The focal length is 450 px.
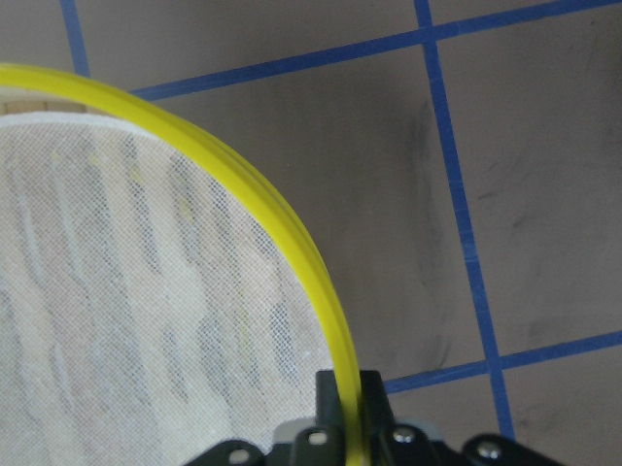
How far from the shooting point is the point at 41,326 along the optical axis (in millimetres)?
162

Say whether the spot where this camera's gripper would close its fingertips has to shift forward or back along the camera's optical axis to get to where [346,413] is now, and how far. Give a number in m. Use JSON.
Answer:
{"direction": "back", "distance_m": 0.023}

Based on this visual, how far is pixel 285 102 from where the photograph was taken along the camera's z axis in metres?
0.310

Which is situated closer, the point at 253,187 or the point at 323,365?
the point at 253,187

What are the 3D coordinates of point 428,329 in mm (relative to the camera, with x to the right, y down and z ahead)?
(78, 70, 317)

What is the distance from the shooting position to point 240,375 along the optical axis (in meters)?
0.161

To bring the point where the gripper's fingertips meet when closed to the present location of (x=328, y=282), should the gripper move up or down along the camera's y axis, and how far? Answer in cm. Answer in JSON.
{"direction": "up", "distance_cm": 4.5}

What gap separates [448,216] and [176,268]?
211 mm

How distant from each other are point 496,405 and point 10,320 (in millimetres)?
300

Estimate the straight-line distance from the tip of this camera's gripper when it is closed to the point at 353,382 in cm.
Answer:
3.0

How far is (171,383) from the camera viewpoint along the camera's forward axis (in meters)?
0.164

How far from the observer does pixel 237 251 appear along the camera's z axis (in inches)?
6.08

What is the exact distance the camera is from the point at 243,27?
307 millimetres

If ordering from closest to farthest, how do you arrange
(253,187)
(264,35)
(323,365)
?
1. (253,187)
2. (323,365)
3. (264,35)

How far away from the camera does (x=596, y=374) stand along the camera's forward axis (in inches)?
12.53

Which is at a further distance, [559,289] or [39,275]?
[559,289]

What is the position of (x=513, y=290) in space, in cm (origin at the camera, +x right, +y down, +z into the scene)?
(13.8, 4.3, 31.6)

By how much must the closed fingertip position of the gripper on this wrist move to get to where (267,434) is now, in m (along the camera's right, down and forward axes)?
(-0.029, 0.014, 0.003)

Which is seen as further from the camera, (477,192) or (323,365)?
(477,192)

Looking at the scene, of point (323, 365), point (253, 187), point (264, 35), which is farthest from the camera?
point (264, 35)

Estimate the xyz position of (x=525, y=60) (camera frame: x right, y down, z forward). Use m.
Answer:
(0.144, -0.117, 0.309)

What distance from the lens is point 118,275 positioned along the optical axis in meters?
0.161

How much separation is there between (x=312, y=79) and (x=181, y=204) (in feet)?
0.615

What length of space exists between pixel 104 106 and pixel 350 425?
0.116 metres

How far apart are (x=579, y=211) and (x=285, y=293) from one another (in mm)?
254

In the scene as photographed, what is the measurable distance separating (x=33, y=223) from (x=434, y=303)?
0.248 metres

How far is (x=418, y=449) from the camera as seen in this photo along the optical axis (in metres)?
0.107
